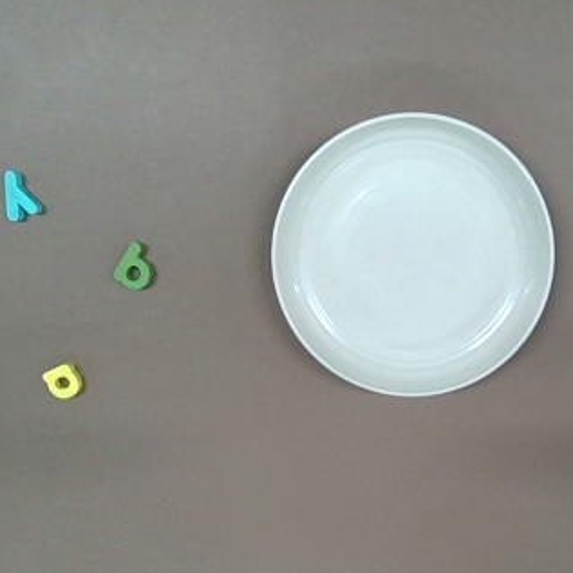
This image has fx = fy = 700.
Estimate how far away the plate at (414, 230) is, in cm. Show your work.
Physical size ≈ 19.8 cm
Edges: (413, 112), (413, 394)
Size in the image = 394 − 112 = 282 px
Depth = focal length × physical size ÷ size in the image = 700 × 19.8 ÷ 282 = 49.1 cm
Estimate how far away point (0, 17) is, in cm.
47.0
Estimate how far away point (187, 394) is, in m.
0.55
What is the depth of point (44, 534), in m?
0.58
